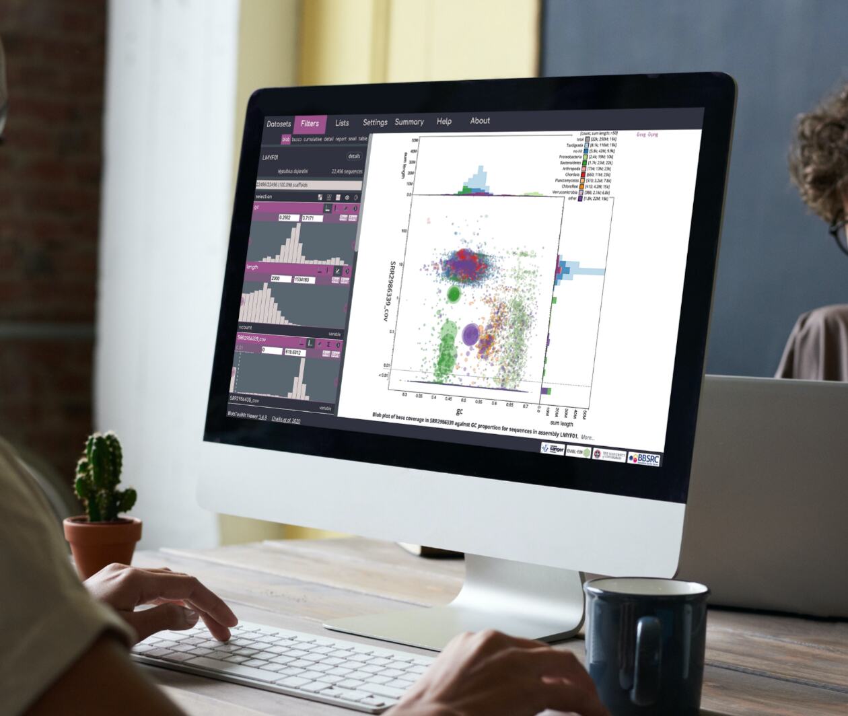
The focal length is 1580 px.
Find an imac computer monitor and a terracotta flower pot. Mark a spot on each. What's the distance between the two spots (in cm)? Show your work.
Imac computer monitor: pixel (475, 328), depth ≈ 131.3 cm
Terracotta flower pot: pixel (101, 542), depth ≈ 144.9 cm
Offset across the image ≈ 38.9 cm
Depth offset = 144.9 − 131.3 = 13.6 cm
Total distance = √(offset across the image² + depth offset²) = √(38.9² + 13.6²) = 41.2 cm
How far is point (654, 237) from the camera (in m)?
1.25
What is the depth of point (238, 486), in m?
1.43
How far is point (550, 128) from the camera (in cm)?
130.5
